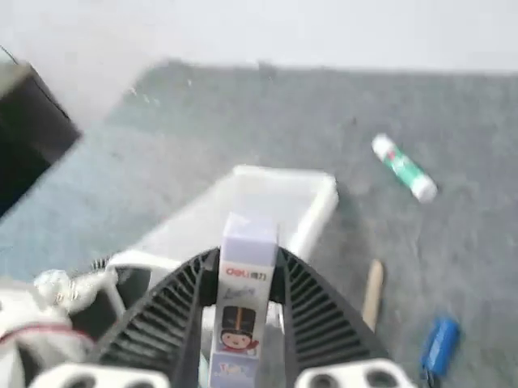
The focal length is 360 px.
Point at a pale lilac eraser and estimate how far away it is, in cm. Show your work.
Pixel: (247, 243)
Endpoints: (216, 299), (267, 307)
Size in the image = √((267 − 216)² + (307 − 299)²) = 52 px
True size ≈ 1.7 cm
Distance = focal length × true size ÷ size in the image = 360 × 1.7 ÷ 52 = 11.8 cm
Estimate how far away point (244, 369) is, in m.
0.130
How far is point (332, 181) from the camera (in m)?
0.399
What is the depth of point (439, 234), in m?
0.322
